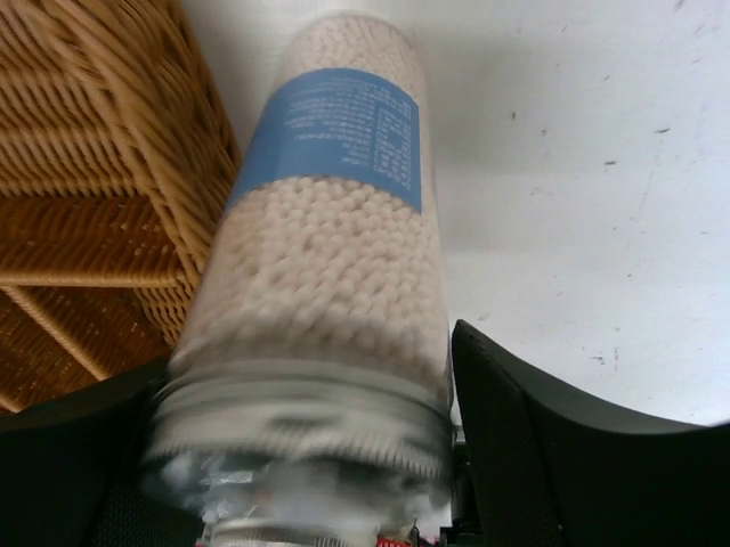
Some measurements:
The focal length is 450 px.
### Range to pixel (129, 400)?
0.081 meters

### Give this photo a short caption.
Gripper at a clear blue-labelled container beside wicker

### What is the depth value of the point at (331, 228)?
0.098 meters

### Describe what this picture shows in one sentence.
A clear container with a blue label, full of small white bead-like tips, is between the dark jaws of a gripper above a scuffed white surface, next to a brown wicker basket.

